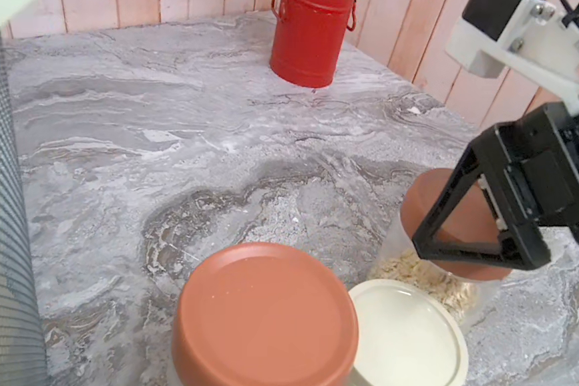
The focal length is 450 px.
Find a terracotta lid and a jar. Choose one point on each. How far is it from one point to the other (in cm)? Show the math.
Terracotta lid: pixel (267, 325), depth ≈ 19.0 cm
Jar: pixel (409, 358), depth ≈ 24.4 cm
Offset across the image ≈ 7.6 cm
Depth offset = 24.4 − 19.0 = 5.4 cm
Total distance = √(offset across the image² + depth offset²) = √(7.6² + 5.4²) = 9.3 cm
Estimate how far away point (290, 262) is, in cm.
21.6
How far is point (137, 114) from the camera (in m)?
0.453
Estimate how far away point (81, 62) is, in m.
0.488
